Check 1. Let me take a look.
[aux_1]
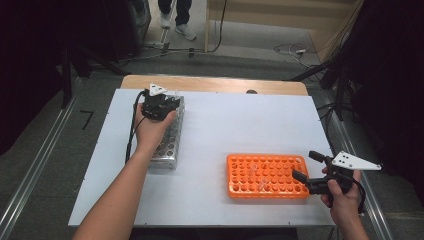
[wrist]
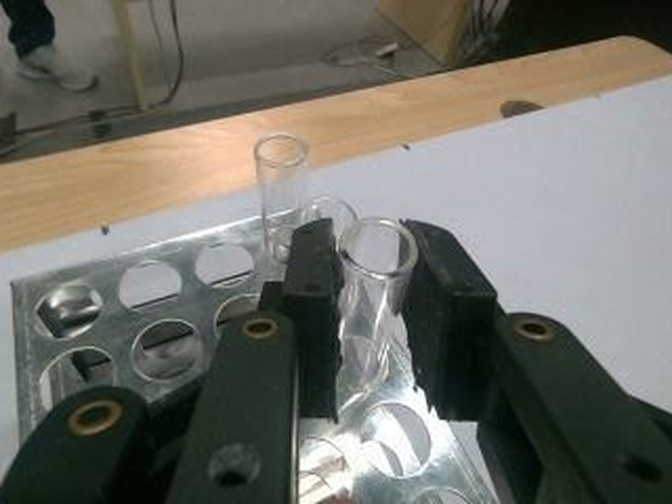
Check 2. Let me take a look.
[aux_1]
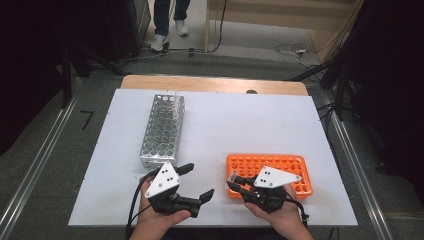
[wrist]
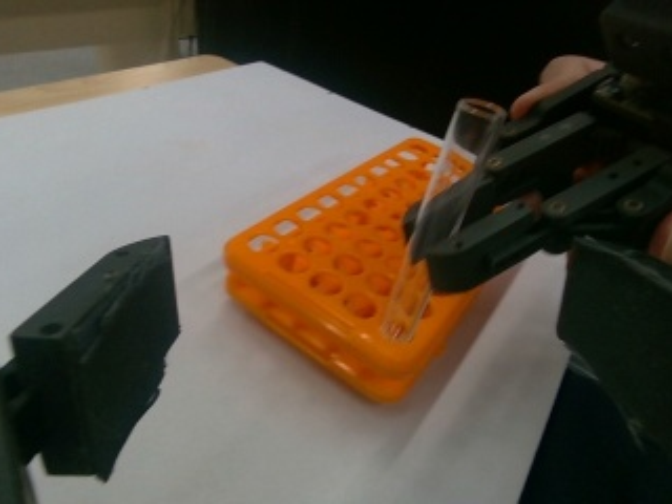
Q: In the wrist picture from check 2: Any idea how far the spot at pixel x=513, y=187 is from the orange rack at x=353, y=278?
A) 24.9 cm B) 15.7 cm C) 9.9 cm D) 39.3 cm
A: C)
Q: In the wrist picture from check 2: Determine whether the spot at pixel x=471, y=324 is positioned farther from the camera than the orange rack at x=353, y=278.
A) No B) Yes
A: B)
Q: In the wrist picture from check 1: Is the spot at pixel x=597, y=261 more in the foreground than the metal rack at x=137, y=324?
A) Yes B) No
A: B)
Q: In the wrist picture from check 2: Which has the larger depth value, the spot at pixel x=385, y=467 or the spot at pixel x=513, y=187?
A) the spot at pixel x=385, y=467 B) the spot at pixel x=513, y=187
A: A)
